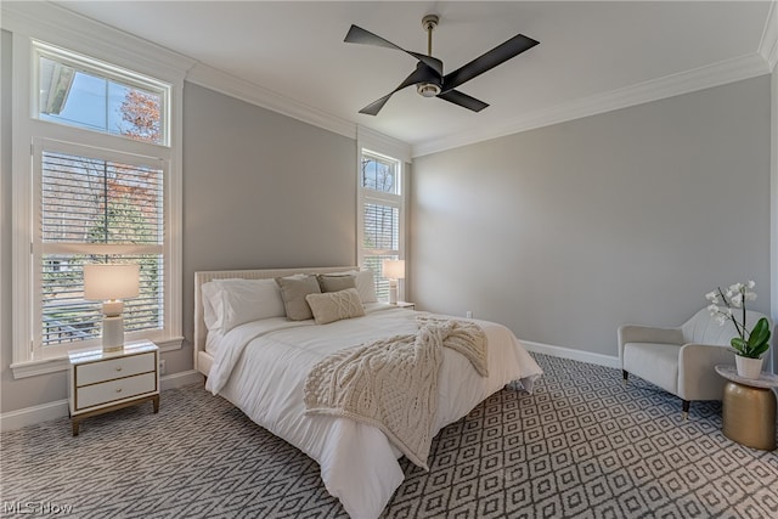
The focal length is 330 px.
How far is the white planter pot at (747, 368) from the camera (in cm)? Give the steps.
Edges: (735, 363), (763, 363)
Real size ≈ 19.0 cm
Size in the image = 763 - 735 = 28 px
Depth = focal length × real size / size in the image = 330 × 19.0 / 28 = 223.9 cm
